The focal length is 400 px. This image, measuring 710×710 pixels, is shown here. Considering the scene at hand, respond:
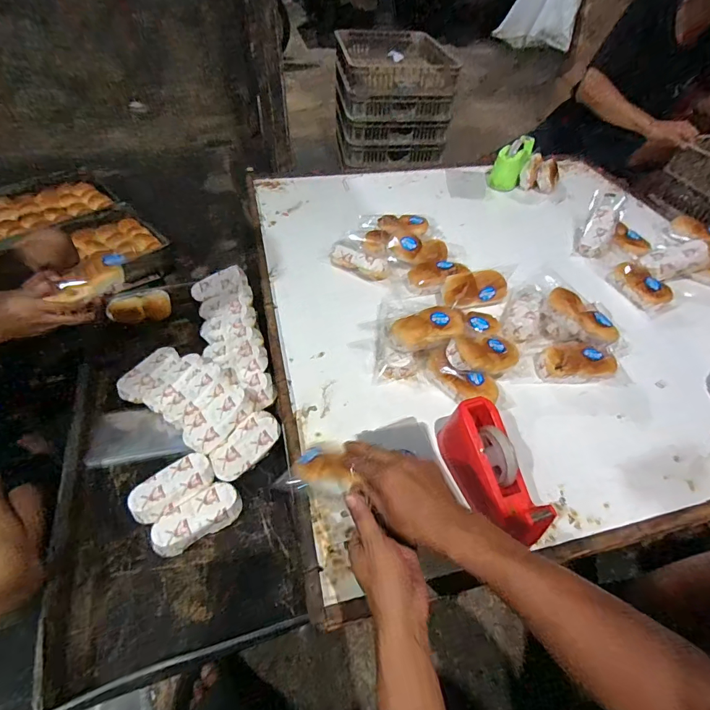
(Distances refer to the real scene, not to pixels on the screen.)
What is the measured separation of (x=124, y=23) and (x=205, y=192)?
0.780 meters

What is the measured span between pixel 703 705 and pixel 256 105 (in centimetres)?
239.5

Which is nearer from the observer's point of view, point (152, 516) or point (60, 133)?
point (152, 516)

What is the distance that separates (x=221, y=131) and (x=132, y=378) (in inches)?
68.37

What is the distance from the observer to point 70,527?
26.17 inches

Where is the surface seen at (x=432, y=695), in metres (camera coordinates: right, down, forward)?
(0.065, 0.285, 0.336)

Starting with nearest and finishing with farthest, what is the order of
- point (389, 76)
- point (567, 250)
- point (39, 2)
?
point (567, 250) < point (389, 76) < point (39, 2)

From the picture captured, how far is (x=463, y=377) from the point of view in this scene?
0.705 meters

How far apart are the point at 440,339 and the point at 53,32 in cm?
218.6

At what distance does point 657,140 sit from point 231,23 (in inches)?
69.61

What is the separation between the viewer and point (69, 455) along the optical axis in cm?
71.2

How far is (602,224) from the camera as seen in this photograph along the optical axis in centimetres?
102.1

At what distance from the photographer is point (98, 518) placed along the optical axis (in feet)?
2.333

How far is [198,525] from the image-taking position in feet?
2.125

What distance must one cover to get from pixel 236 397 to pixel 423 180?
95.8 cm

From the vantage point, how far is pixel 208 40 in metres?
1.831

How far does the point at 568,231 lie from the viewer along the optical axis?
1.092 metres

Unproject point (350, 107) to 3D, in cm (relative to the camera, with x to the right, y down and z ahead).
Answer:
(-1.5, -90.6, 147.1)

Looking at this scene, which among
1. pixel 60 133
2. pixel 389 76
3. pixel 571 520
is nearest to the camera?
pixel 571 520

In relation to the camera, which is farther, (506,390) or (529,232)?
(529,232)

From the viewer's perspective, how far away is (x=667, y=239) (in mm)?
1078

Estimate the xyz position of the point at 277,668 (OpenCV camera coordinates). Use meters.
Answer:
(-0.129, 0.520, 0.666)
